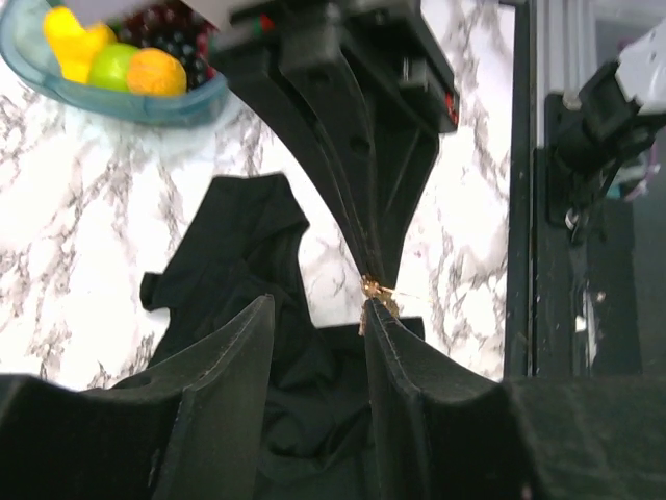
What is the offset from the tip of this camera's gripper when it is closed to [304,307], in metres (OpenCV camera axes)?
(-0.027, 0.037, 0.286)

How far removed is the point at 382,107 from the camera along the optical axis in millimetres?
165

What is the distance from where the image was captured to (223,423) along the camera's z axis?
0.271 feet

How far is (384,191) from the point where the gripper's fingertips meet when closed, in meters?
0.069

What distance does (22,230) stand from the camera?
0.437 meters

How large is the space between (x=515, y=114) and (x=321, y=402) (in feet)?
1.485

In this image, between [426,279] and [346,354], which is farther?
[426,279]

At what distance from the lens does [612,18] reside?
615 millimetres

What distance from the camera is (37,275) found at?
16.73 inches

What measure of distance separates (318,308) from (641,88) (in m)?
0.377

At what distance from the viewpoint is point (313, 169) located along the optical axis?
175 mm

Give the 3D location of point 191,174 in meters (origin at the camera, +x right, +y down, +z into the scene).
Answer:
(-0.168, -0.094, 0.476)

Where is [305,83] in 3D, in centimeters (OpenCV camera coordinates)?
(-1.0, -5.7, 13.6)

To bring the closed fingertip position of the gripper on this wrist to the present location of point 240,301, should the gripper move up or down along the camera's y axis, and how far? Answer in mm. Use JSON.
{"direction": "down", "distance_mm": 24}

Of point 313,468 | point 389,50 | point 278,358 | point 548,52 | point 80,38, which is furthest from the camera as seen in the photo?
point 548,52

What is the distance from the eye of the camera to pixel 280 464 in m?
0.344

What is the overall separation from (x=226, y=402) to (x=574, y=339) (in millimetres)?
485

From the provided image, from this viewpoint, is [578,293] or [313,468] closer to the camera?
[313,468]

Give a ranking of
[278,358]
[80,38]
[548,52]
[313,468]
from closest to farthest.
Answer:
[313,468] → [278,358] → [80,38] → [548,52]

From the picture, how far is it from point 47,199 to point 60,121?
0.101 metres

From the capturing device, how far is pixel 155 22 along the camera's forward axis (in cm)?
44.5

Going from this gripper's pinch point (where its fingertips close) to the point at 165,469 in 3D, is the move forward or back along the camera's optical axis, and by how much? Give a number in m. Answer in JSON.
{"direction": "back", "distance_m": 0.089}

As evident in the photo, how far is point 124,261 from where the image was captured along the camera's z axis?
1.438 ft

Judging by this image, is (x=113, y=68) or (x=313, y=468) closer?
(x=313, y=468)

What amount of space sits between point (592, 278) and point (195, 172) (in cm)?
48.9

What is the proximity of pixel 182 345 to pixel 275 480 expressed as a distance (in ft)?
0.520

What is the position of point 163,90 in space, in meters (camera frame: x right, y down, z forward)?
(-0.177, -0.170, 0.417)
